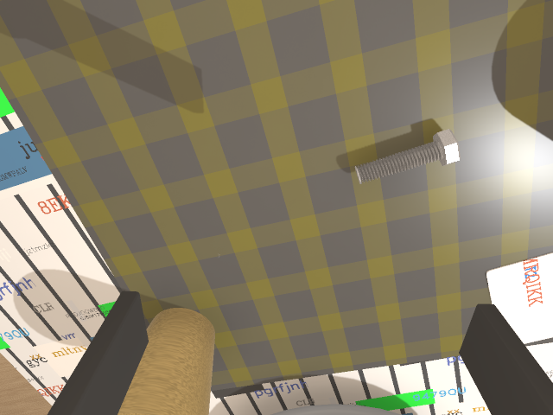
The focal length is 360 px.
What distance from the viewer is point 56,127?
0.721 feet

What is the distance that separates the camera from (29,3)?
18.8cm

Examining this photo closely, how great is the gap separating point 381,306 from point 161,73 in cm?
22.5

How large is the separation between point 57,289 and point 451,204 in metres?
0.300

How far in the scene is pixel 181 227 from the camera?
0.251 m

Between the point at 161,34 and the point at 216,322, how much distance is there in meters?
0.214

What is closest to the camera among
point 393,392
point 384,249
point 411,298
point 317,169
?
point 317,169

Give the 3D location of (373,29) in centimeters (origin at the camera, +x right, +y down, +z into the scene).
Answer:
(5.1, -9.4, 18.8)

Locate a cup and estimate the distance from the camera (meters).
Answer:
(174, 367), 0.233 meters

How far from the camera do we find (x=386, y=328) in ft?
0.948

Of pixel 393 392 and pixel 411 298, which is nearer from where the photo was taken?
pixel 411 298

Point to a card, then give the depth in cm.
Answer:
(525, 296), 26.7 cm

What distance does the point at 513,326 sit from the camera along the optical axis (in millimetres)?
281

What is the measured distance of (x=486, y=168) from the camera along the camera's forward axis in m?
0.222

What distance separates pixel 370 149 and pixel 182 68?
0.392 feet

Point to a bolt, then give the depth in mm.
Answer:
[413,157], 206 mm

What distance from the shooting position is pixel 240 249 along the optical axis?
0.257 meters

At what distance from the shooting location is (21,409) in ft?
5.776

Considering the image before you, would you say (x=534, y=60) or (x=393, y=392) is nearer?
(x=534, y=60)

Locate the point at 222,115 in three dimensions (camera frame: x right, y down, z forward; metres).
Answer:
(-0.032, -0.055, 0.212)
